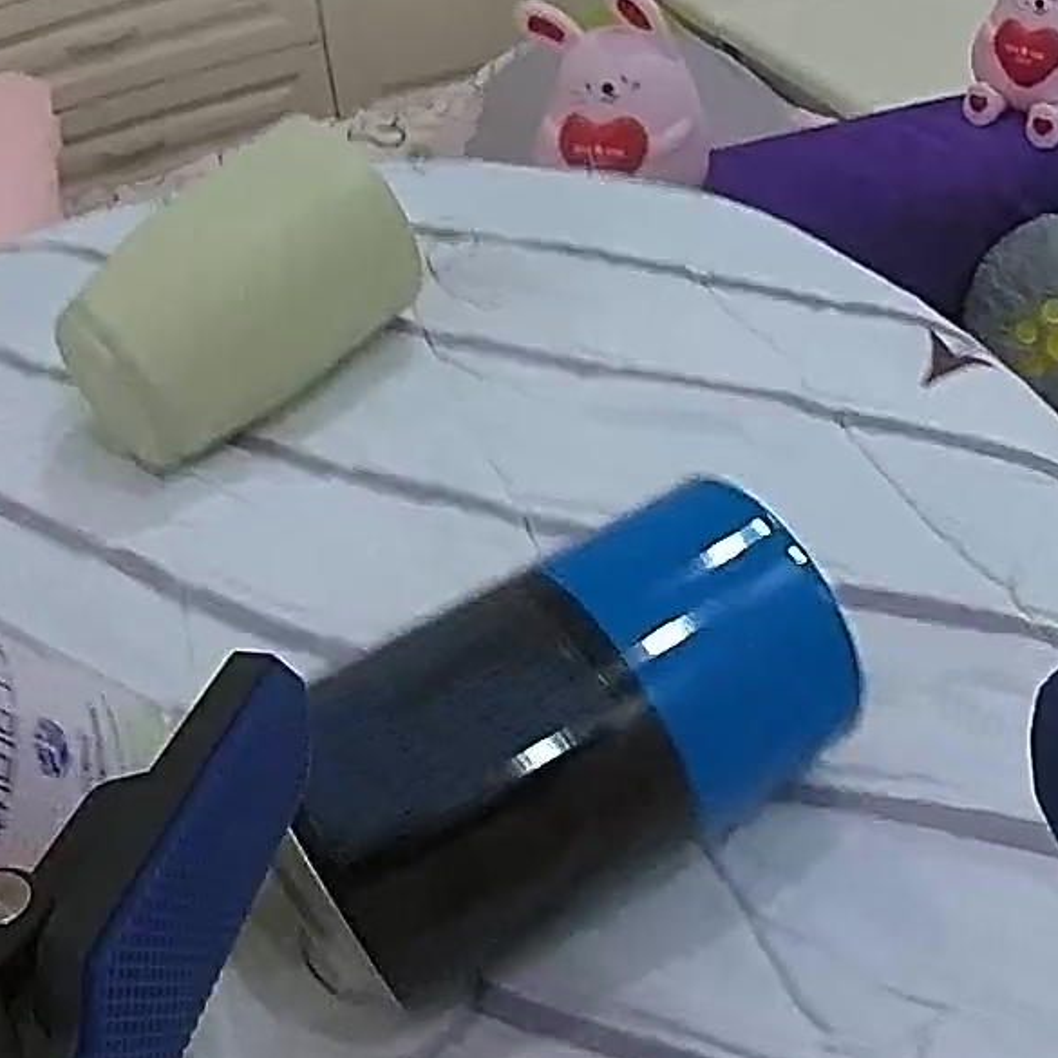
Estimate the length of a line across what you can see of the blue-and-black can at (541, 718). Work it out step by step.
Actual span ≈ 5.5 cm
Opposite edges: (476, 600), (624, 867)
Span in the image = √((624 - 476)² + (867 - 600)²) = 305 px
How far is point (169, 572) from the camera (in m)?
0.28
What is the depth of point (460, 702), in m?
0.18
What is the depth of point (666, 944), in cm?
19.8
